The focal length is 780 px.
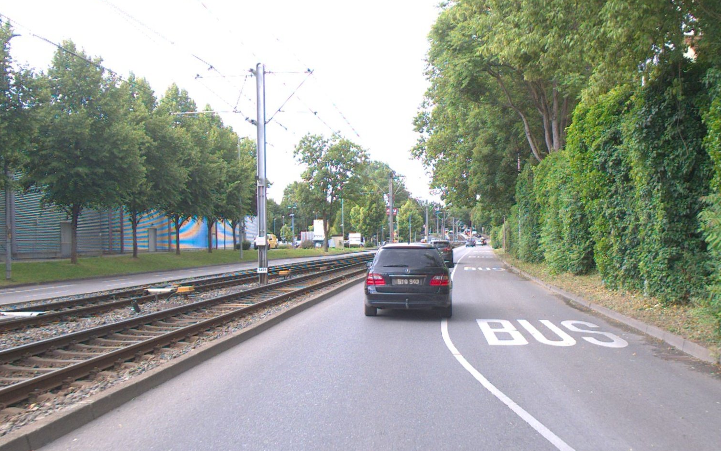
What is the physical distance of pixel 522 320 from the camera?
1517 cm

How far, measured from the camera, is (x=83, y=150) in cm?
4581

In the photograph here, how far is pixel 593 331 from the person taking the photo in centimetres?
1316

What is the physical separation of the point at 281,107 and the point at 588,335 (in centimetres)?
1749

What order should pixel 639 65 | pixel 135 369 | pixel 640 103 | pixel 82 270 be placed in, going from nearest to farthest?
1. pixel 135 369
2. pixel 639 65
3. pixel 640 103
4. pixel 82 270

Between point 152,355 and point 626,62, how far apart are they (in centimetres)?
1026

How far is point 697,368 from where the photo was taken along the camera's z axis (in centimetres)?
927

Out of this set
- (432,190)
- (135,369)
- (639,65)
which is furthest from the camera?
(432,190)

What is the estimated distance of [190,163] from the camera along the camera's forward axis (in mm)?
63755

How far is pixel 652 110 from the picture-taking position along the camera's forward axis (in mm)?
15198

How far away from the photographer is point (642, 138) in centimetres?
1511

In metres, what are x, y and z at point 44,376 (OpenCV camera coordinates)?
(-3.71, 1.69, 9.30)

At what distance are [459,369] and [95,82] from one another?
41348 mm

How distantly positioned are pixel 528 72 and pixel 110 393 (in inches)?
309

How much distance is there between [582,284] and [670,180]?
7662 mm

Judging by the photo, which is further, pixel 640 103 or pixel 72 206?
pixel 72 206

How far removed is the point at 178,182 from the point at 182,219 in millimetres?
9762

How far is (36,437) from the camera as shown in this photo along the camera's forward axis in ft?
18.5

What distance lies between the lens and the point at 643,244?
1621 cm

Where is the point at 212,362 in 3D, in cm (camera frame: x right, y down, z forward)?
(-184, 163, 976)

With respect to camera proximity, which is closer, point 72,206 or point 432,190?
point 72,206

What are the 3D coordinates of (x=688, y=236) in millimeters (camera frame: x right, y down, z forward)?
(6233, 195, 14483)
